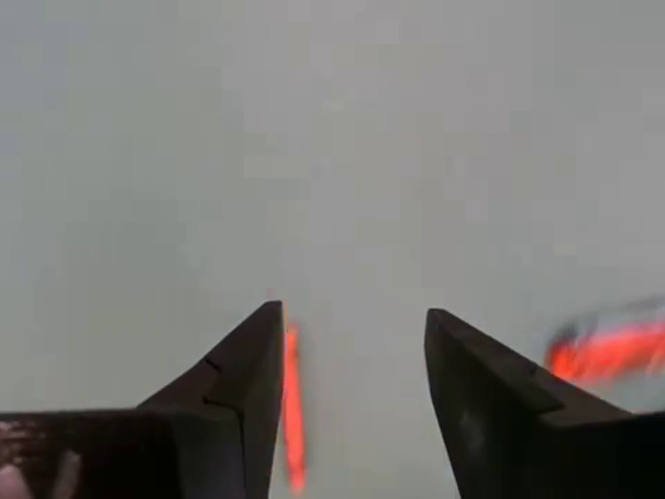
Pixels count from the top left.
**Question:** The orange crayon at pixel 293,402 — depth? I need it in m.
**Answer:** 0.212 m

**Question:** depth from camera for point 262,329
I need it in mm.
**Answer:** 90 mm

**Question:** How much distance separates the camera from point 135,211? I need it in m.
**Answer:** 0.177 m

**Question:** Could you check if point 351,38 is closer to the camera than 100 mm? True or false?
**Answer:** false

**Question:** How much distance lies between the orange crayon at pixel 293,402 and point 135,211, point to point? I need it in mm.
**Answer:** 112 mm

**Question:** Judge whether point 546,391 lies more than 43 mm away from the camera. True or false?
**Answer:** true

